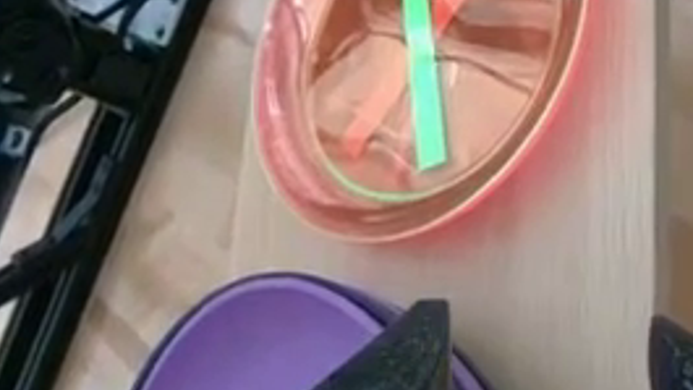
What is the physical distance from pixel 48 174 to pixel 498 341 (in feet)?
2.10

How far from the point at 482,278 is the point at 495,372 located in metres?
0.03

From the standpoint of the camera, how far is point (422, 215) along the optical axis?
0.952 feet

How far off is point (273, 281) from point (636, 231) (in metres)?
0.11

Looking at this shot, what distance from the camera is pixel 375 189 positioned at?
0.32 metres

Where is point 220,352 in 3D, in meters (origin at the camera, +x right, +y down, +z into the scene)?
(-0.044, 0.056, 0.312)

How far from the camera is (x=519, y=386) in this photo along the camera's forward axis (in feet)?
0.85

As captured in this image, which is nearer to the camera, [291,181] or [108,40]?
[291,181]

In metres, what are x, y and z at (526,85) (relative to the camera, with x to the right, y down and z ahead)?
(0.061, -0.037, 0.280)

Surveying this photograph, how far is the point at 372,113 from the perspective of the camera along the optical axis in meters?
0.33

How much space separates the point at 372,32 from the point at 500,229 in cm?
10.3

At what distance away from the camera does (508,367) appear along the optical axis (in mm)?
265

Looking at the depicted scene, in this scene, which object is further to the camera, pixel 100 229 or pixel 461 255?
pixel 100 229

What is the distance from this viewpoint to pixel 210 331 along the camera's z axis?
0.996 feet

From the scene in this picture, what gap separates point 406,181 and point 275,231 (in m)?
0.08

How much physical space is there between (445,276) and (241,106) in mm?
391

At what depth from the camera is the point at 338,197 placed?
12.76 inches

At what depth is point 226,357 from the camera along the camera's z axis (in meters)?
0.31

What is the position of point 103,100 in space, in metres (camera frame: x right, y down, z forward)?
(-0.193, -0.077, 0.714)

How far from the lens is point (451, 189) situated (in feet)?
0.94

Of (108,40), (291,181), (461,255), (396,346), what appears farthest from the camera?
(108,40)

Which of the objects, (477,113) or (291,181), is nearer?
(477,113)

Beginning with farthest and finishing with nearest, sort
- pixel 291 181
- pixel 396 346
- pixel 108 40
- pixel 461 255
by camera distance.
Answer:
1. pixel 108 40
2. pixel 291 181
3. pixel 461 255
4. pixel 396 346
